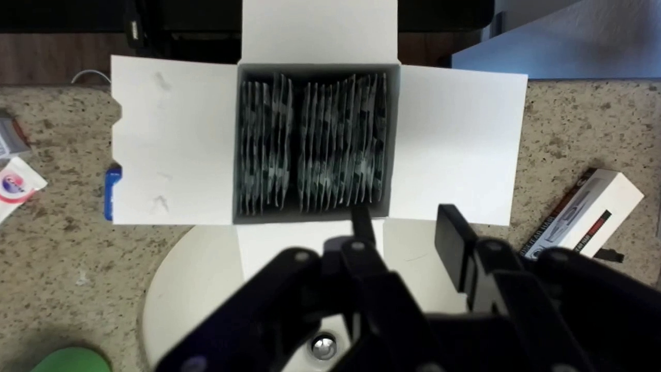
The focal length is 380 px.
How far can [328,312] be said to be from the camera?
0.399 feet

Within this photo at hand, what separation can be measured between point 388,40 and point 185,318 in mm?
347

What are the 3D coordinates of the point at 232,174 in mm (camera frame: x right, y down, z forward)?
(-60, -7, 233)

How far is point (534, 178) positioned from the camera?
42.8cm

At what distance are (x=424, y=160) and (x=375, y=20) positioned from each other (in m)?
0.091

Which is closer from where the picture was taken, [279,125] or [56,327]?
[279,125]

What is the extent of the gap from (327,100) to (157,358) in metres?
0.338

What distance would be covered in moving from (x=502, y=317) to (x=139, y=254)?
37.6 cm

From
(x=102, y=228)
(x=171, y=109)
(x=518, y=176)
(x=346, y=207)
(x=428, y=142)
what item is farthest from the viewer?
(x=518, y=176)

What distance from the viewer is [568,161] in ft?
1.410

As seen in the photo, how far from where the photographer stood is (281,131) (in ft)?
0.871

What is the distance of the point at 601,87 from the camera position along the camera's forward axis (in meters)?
0.421

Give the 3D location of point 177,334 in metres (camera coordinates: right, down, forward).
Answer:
(-0.164, 0.159, 0.409)

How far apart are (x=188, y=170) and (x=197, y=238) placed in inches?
7.51

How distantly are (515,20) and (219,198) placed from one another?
0.988 metres

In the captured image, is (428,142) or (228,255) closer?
(428,142)

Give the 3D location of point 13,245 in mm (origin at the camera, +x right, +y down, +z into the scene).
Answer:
(-304, 57, 367)

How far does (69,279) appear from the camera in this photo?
37.9 centimetres

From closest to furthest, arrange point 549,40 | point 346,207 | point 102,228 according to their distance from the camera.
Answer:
point 346,207 → point 102,228 → point 549,40

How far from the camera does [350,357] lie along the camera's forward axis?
0.274ft

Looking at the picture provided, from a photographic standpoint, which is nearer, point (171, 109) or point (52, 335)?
point (171, 109)

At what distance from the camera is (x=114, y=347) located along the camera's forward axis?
396 millimetres

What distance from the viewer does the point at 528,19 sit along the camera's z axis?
876 millimetres
